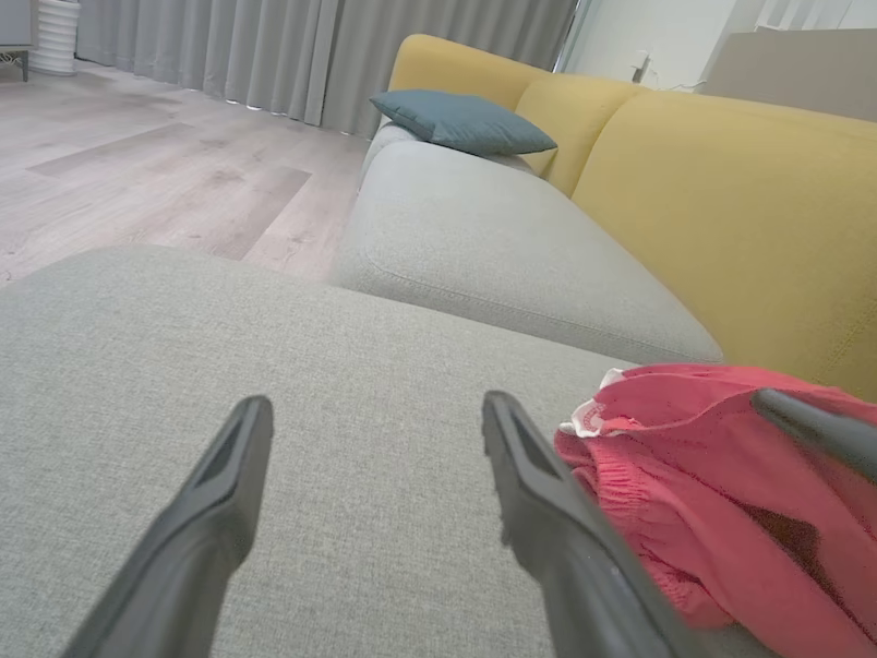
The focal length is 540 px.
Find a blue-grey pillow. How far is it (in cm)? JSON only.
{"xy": [464, 123], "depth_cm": 164.9}
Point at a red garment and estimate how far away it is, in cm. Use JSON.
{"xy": [764, 533], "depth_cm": 22.1}
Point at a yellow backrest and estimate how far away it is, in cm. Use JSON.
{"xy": [856, 243], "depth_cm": 63.1}
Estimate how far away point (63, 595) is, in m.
0.199
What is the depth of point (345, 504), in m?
0.263
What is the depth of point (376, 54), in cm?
342.1
